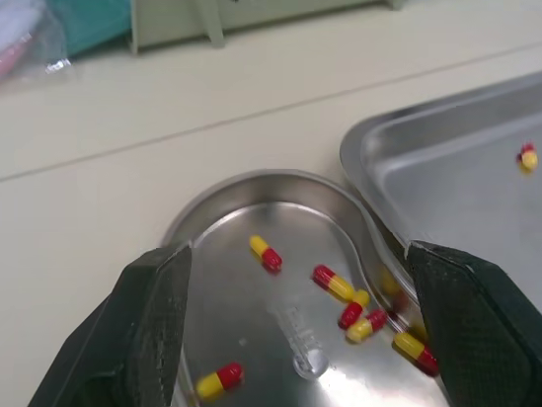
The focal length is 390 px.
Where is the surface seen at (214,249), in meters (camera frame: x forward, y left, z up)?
(0.195, 0.028, -0.023)

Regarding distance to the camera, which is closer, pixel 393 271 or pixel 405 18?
pixel 393 271

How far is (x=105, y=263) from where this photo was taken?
195 mm

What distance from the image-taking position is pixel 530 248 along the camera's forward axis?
0.208 metres

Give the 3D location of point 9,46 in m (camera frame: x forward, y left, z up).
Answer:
(0.310, 0.209, 0.125)

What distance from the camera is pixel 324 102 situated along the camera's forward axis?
0.969 ft

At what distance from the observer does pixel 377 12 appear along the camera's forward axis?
41.3cm

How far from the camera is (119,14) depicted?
1.096 ft

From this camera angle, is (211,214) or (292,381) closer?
(292,381)

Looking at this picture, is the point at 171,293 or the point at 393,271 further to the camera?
the point at 393,271

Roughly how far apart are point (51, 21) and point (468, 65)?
37.3cm

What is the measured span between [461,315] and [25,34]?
1.250ft

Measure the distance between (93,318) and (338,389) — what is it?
0.394ft

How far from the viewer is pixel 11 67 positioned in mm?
313

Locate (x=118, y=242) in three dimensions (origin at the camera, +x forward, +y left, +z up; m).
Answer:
(0.204, 0.080, -0.021)

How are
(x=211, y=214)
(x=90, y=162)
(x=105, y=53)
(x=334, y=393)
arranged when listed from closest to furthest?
(x=334, y=393), (x=211, y=214), (x=90, y=162), (x=105, y=53)

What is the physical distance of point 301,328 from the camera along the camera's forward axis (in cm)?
17.2

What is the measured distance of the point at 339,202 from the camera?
20.6 cm

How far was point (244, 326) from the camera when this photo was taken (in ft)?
0.570

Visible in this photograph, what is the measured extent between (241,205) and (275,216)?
1.9 cm

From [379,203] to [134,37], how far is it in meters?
0.256

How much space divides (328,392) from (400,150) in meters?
0.157

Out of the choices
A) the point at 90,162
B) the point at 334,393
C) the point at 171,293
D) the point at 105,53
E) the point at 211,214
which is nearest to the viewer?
the point at 171,293
